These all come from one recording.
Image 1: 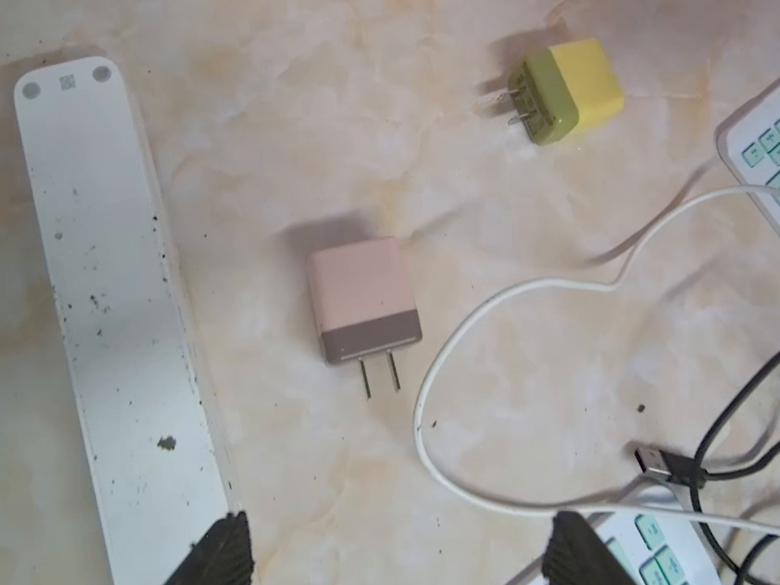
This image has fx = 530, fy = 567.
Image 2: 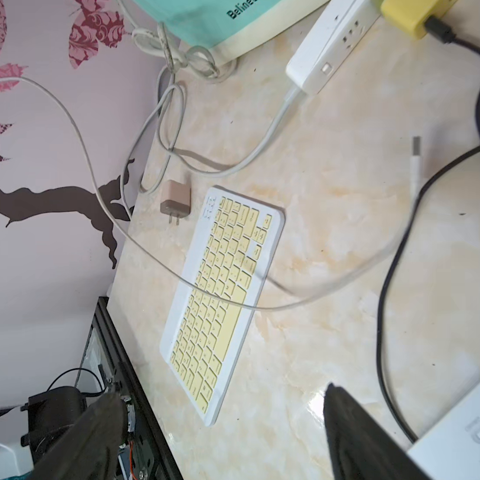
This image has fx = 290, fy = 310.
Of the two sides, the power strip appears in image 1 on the left.
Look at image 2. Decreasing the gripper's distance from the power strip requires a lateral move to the right.
